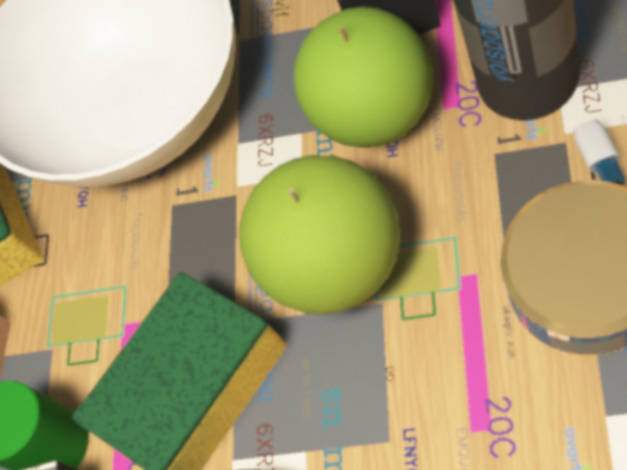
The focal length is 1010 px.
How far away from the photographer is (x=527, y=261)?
1.604 ft

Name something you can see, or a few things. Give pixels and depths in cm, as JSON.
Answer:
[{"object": "can", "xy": [588, 266], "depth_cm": 47.8}, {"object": "bowl", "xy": [103, 65], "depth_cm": 66.7}, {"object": "cylinder", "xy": [23, 428], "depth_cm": 51.3}]

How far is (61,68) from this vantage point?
0.663 metres

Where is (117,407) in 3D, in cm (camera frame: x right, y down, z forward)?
(-9.8, 8.7, 51.9)

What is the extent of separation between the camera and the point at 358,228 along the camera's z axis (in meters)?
0.490

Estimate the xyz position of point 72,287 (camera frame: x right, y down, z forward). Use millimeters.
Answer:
(-139, 31, 605)

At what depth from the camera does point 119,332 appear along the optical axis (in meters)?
0.583

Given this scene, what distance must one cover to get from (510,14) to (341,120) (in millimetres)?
109

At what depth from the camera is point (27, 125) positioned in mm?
640

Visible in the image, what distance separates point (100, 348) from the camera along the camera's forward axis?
582 millimetres

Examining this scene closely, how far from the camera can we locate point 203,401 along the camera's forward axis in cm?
50.6

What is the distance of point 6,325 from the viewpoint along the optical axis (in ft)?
1.973
